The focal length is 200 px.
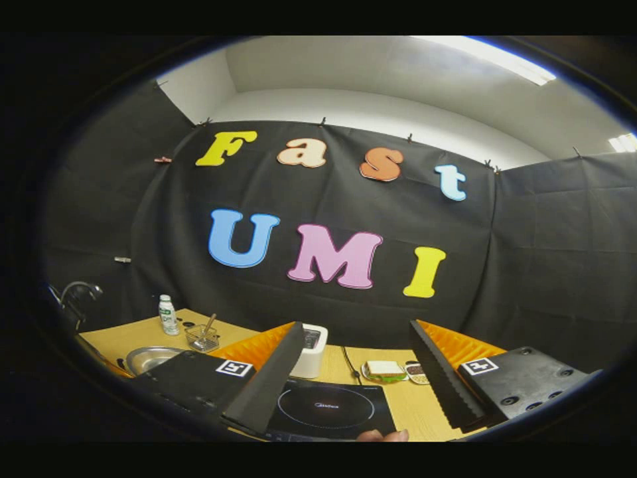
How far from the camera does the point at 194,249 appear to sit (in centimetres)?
85.7

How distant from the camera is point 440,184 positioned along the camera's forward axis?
0.83m

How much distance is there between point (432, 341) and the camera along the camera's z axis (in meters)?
0.09

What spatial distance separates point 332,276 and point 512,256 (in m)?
0.91

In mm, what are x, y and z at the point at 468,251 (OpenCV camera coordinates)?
(726, 54, 783)

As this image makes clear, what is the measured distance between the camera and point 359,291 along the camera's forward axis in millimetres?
805

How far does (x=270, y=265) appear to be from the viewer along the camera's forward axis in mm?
849

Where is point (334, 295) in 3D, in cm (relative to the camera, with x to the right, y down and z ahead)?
(6.0, 26.4, 81.1)

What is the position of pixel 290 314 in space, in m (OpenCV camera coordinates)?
(-0.135, 0.365, 0.816)

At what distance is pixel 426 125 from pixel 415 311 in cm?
121.7

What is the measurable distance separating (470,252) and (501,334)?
53.7 centimetres

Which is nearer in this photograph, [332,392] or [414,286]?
[332,392]

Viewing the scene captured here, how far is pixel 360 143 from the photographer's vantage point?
0.88 meters

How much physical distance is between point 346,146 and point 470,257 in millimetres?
888

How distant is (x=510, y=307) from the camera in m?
0.55

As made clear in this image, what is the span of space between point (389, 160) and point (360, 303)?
0.77 m

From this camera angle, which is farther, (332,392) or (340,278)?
(340,278)

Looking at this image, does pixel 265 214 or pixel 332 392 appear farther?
pixel 265 214

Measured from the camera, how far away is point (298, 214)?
868 mm

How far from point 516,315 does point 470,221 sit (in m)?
0.62

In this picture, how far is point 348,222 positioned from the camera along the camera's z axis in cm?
84.4
